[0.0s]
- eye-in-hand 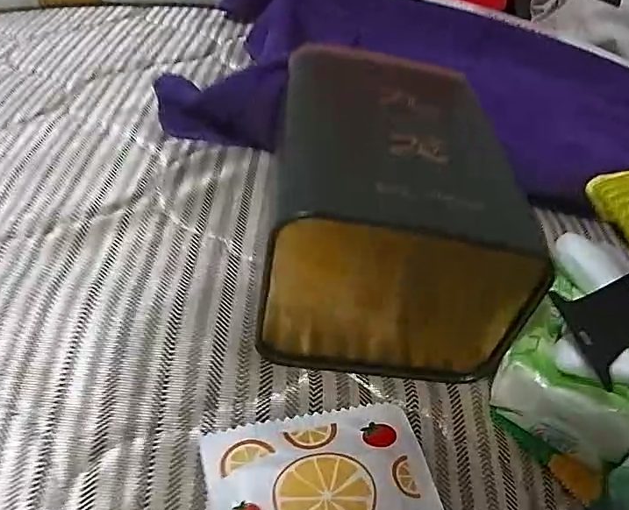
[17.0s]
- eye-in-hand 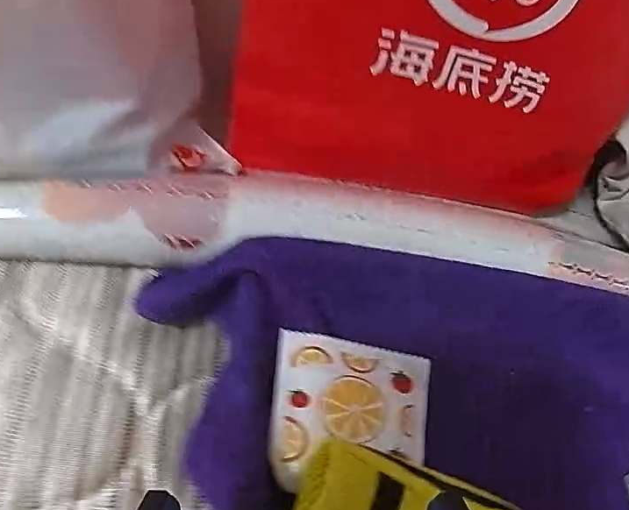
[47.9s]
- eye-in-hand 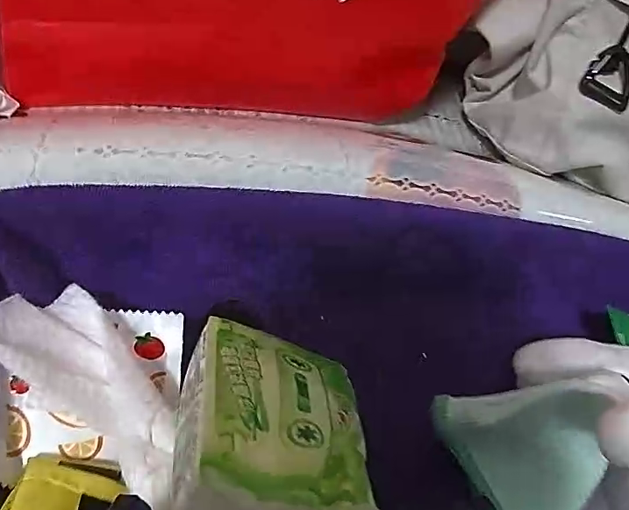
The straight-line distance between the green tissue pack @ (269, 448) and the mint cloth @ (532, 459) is 0.111 m.
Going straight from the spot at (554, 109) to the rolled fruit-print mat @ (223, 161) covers 0.193 m.
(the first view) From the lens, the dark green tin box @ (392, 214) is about 0.135 m away.
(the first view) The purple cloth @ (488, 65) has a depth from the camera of 0.393 m.
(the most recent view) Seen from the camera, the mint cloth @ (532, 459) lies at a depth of 0.178 m.
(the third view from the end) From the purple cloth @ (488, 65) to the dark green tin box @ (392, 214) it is 0.317 m.
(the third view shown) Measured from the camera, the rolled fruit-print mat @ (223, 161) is 0.206 m away.
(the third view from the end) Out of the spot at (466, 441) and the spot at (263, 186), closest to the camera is the spot at (466, 441).
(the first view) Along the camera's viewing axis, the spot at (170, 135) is 0.262 m out.
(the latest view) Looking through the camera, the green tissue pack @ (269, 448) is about 0.124 m away.
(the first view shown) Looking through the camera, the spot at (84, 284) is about 0.184 m away.
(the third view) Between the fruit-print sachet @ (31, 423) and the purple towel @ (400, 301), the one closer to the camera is the fruit-print sachet.
